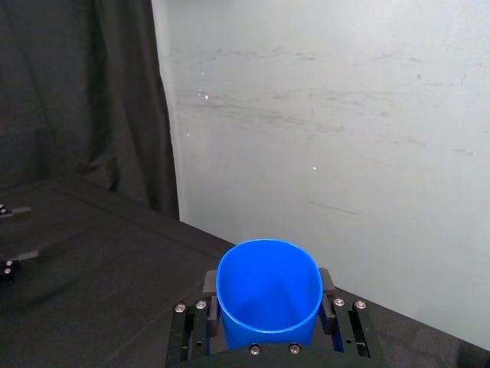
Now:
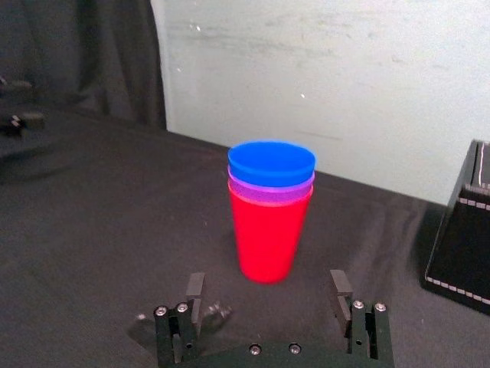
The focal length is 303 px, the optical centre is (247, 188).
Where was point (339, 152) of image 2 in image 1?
[355, 227]
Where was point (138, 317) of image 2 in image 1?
out of view
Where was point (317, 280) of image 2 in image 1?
out of view
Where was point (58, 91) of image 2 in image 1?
[69, 164]
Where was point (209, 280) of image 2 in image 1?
out of view
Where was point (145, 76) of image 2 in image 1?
[155, 142]
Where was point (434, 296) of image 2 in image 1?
out of view
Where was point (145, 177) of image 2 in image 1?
[146, 300]
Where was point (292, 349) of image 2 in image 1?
on the gripper
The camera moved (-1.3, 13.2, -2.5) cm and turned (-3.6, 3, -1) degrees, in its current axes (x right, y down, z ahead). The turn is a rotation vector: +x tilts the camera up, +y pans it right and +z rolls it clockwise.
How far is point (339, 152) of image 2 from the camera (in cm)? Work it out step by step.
In image 1: (355, 227)
Lens distortion: small
With the camera's turn undone = (355, 227) rotated by (3.6, -3, 1) degrees = (336, 209)
Parallax in y = 209 − 152 = 57 px
Pixels from centre = 209 − 188 = 21 px
Depth = (focal length × move down − pixels from centre × move ahead) / parallax = (303 × 13.2 − 21 × (-2.5)) / 57 = (3999.6 − (-52.5)) / 57 = 4052.1 / 57 = 71.1 cm
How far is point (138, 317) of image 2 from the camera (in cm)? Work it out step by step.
In image 1: out of view, so can't triangulate
Estimated depth ≈ 21.6 cm
